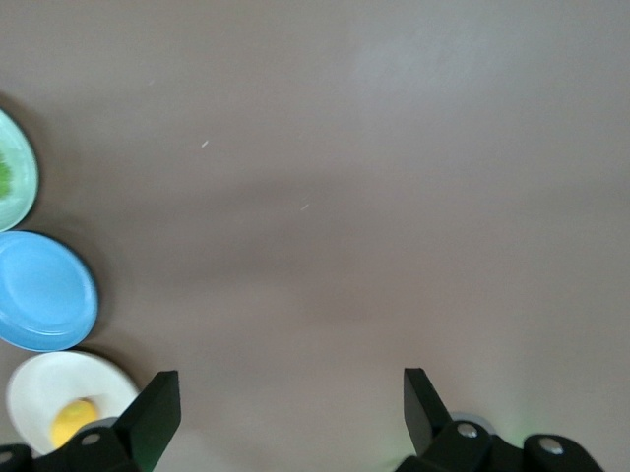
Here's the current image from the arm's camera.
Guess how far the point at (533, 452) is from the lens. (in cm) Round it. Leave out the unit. 9
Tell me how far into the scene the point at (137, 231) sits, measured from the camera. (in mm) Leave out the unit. 556
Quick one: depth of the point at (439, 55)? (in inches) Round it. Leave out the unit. 18
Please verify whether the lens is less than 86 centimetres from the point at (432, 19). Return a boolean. True
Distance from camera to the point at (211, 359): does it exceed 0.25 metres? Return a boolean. True
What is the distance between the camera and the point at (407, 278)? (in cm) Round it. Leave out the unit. 55
